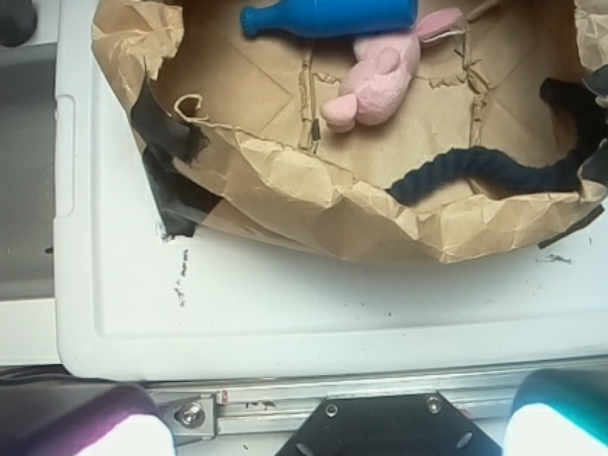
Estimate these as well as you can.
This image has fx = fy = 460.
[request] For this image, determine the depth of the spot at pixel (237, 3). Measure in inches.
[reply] It's about 12.4 inches away.
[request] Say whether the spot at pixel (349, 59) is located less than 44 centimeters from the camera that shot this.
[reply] Yes.
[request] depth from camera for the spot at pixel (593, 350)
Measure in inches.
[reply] It's 11.4 inches away.
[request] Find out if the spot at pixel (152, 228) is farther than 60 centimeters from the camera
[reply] No.
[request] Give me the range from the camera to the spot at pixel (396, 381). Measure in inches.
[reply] 11.7 inches or so.
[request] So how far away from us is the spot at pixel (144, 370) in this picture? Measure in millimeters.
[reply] 304 millimeters, roughly.
